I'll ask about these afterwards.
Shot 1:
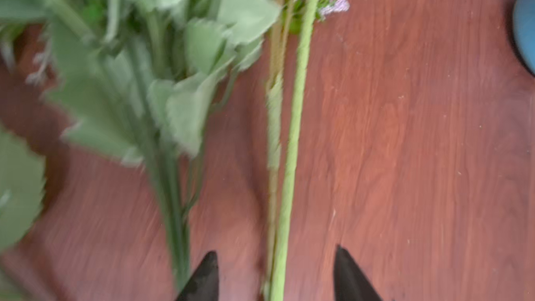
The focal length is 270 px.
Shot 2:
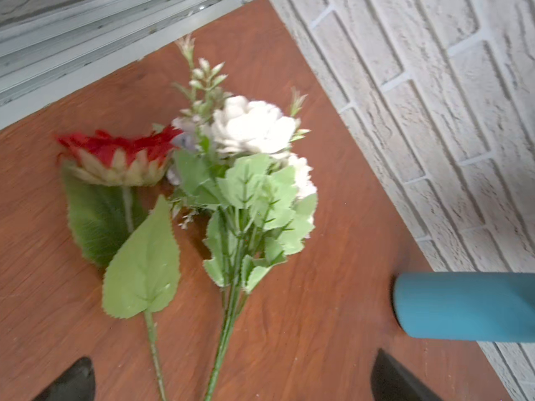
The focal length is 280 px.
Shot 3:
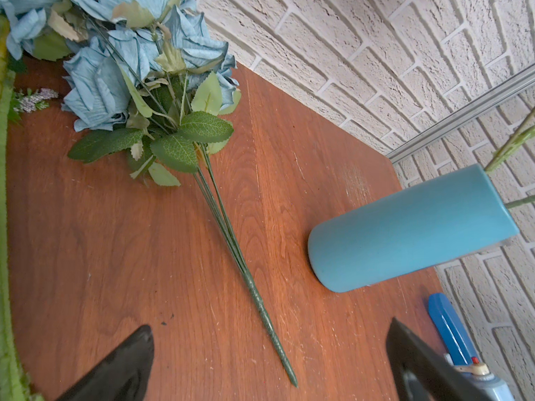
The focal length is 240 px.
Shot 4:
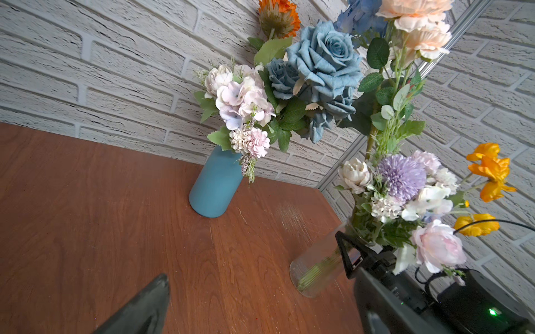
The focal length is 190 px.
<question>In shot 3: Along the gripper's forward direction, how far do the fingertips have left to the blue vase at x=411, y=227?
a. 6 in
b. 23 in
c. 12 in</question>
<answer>a</answer>
